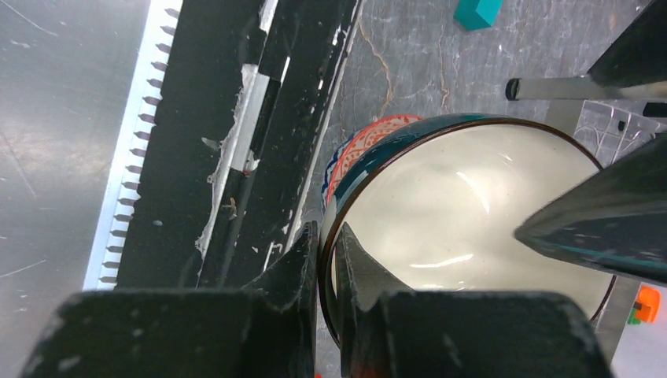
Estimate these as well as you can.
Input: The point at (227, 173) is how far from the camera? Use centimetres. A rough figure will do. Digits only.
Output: 24
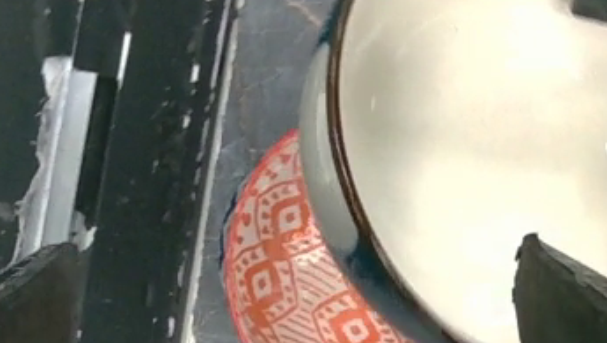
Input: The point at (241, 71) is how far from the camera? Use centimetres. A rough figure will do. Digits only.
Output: 32
